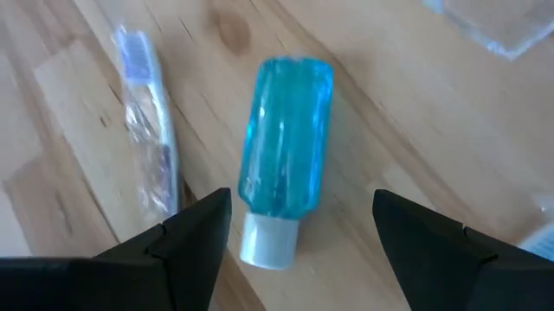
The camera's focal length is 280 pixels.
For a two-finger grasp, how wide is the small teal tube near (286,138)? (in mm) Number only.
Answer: 35
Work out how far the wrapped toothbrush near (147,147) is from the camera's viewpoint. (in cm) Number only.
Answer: 14.7
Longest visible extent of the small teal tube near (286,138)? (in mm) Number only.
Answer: 89
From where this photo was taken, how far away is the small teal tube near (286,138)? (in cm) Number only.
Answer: 11.3
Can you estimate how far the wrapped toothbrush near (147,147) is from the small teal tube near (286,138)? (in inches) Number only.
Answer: 3.1
